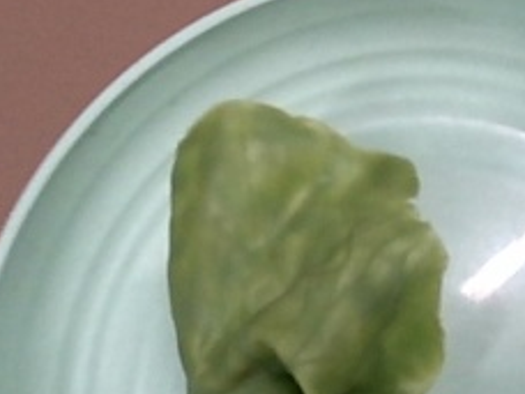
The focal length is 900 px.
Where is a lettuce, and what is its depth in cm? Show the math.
Position in the image: (307, 259)
Endpoints: (185, 369), (442, 346)
Apparent size = √((442 - 185)² + (369 - 346)²) = 258 px
Physical size ≈ 4.7 cm
Distance from the camera = focal length · physical size / apparent size = 900 · 4.7 / 258 = 16.4 cm
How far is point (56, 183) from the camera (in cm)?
19.4
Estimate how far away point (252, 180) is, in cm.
17.0
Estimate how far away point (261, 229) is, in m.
0.167
